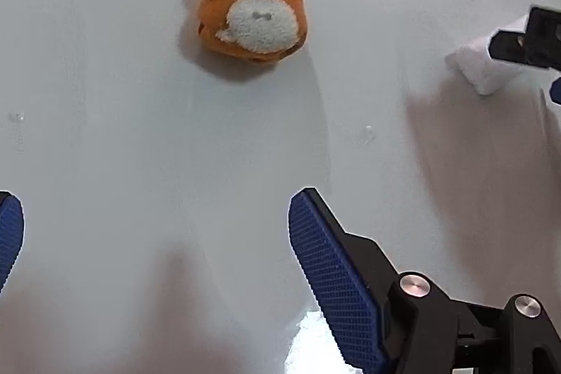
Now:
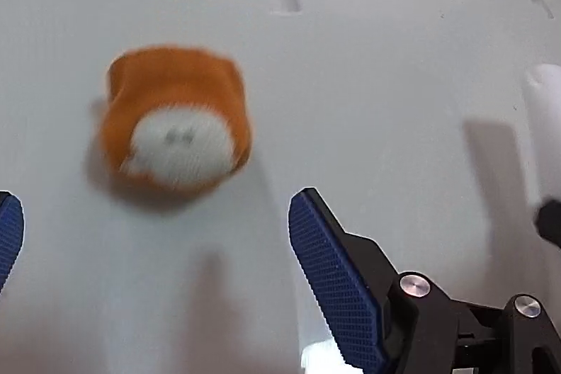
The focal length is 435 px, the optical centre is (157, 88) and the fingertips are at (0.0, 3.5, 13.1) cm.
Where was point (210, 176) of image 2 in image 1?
[282, 45]
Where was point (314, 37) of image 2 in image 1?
out of view
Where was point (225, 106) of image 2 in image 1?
[293, 2]
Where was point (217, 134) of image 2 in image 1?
[288, 16]
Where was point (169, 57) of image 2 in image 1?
out of view
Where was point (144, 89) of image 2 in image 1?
out of view
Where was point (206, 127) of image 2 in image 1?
[281, 10]
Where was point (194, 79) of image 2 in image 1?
out of view
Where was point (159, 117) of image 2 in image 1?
[248, 1]
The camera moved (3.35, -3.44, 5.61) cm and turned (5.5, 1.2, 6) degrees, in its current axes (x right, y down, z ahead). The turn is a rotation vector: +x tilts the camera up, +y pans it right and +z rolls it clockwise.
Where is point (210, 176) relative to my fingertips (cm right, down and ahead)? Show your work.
Match in image 1: (282, 45)
Lens distortion: small
With the camera's turn undone = (282, 45) rotated by (-5.5, -1.2, -6) degrees = (269, 75)
Parallax in y = 75 - 176 = -101 px
Pixels from centre = 75 - 88 = -13 px
Depth = (focal length * move down - pixels from centre * move ahead) / parallax = (435 * (-3.44) - (-13) * 5.61) / (-101) = (-1496.4 - (-72.93)) / (-101) = -1423.47 / (-101) = 14.1 cm
Right of the camera = (x - centre x) * depth / focal length = (210 - 157) * 14.1 / 435 = 1.7 cm
Down from the camera = (y - centre y) * depth / focal length = (176 - 88) * 14.1 / 435 = 2.9 cm
Offset = (right, down, depth) - fingertips = (1.7, 2.9, 14.1) - (0.0, 3.5, 13.1) = (1.7, -0.6, 1.0) cm
Between the fingers? maybe
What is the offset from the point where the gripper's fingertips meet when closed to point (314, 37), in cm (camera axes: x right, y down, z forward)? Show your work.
Match in image 1: out of view, so can't triangulate
Depth by eye: about 21.2 cm
Right of the camera: about 8.1 cm
Down from the camera: about -2.7 cm
Offset = (right, down, depth) - fingertips = (8.1, -2.7, 21.2) - (0.0, 3.5, 13.1) = (8.1, -6.2, 8.1) cm
Between the fingers? no
